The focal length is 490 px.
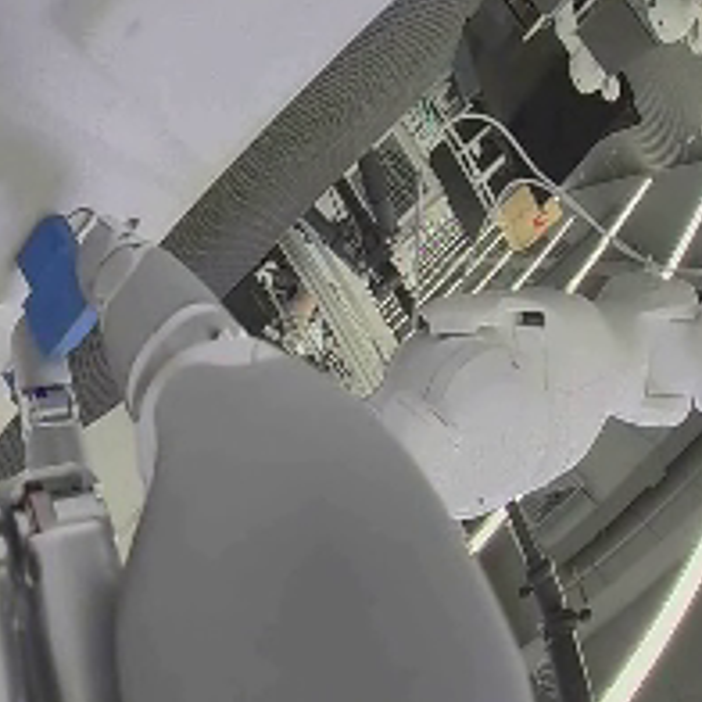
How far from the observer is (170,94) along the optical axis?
13.4 cm

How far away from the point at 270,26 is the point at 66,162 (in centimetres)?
7.8

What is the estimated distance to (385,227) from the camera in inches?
31.57

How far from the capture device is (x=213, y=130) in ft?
0.601

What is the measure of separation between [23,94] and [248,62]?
0.093 m

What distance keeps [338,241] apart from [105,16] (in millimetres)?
738

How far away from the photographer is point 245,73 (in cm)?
16.6

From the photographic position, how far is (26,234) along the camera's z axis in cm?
12.1

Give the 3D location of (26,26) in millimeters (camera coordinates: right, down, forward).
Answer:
(-56, -53, 71)

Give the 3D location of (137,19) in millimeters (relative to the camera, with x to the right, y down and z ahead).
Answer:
(-43, -63, 96)

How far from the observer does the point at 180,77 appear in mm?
131

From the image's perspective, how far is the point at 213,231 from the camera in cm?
33.9

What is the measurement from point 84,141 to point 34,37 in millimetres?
40

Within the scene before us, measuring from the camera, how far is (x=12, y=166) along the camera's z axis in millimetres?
93

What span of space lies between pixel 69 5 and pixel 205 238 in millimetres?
264

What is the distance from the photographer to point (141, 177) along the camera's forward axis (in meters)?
0.159

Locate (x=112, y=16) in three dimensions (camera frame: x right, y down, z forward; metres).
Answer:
(-0.046, -0.060, 0.088)
